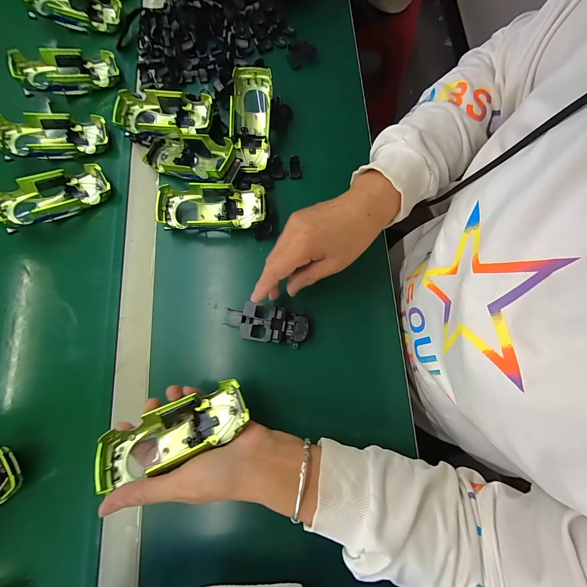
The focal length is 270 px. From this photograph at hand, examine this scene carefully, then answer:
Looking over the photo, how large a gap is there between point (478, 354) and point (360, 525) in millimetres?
164

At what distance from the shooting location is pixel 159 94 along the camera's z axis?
0.366 metres

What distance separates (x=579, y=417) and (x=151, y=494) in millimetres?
292

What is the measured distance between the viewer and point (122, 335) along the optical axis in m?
0.334

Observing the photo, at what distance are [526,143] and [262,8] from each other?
0.456 meters

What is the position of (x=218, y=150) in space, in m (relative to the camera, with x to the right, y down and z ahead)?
(-0.100, -0.190, 0.361)

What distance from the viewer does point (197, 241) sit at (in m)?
0.370

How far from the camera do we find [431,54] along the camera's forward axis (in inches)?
52.60

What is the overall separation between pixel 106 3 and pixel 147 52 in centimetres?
14.0

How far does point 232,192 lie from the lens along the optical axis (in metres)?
0.349

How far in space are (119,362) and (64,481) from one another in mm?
159

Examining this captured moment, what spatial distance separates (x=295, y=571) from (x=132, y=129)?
1.921 feet

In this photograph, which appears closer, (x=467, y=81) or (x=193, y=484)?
(x=193, y=484)

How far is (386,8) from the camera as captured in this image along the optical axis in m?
0.778

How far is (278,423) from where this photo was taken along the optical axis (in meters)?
0.309

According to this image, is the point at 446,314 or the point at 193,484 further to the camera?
the point at 446,314

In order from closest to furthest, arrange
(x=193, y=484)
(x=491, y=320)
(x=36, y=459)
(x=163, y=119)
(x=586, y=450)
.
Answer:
1. (x=586, y=450)
2. (x=491, y=320)
3. (x=193, y=484)
4. (x=36, y=459)
5. (x=163, y=119)

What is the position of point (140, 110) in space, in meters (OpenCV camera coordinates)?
(-0.217, -0.260, 0.388)

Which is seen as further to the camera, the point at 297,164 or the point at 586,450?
the point at 297,164

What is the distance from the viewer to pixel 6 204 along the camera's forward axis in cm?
35.4

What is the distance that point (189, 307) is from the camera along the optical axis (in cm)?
33.7

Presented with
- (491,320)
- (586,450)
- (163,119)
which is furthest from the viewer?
(163,119)

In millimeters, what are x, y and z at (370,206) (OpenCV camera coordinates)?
(72, -82, 256)
